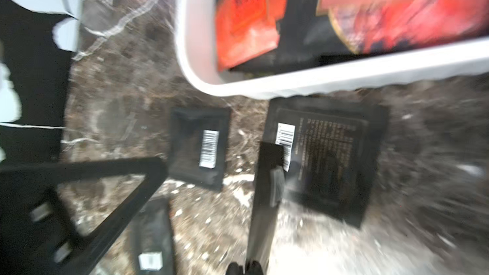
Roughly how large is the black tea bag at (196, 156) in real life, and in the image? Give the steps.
Actual size ~ 7.6 cm
Edge pixels: (194, 183), (201, 109)
Size in pixels = sqrt((201 - 194)**2 + (183 - 109)**2) = 74 px
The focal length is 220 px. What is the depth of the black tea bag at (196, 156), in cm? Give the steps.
Distance from the camera = focal length * actual size / size in pixels = 220 * 7.6 / 74 = 22.6 cm
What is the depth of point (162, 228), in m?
0.26
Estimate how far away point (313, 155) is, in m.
0.17
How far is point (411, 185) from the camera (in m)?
0.14
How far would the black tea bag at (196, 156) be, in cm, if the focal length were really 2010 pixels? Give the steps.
Distance from the camera = focal length * actual size / size in pixels = 2010 * 7.6 / 74 = 206.4 cm
